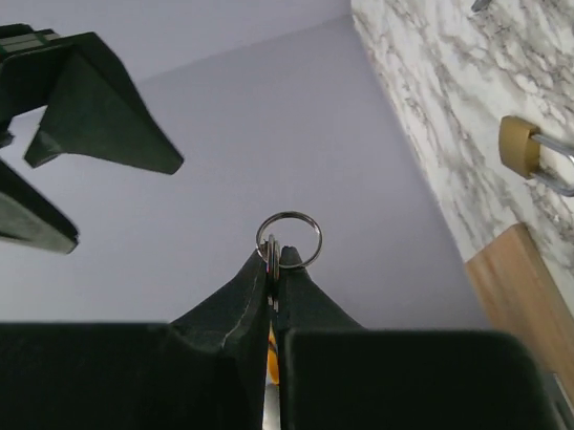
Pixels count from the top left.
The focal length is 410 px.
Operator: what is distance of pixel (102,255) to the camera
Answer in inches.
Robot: 31.7
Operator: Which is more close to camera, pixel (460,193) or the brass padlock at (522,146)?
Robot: brass padlock at (522,146)
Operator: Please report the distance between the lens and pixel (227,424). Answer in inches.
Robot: 2.4
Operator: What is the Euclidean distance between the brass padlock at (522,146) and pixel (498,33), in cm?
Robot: 11.8
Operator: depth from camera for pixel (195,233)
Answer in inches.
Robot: 31.5
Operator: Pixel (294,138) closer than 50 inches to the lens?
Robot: Yes.
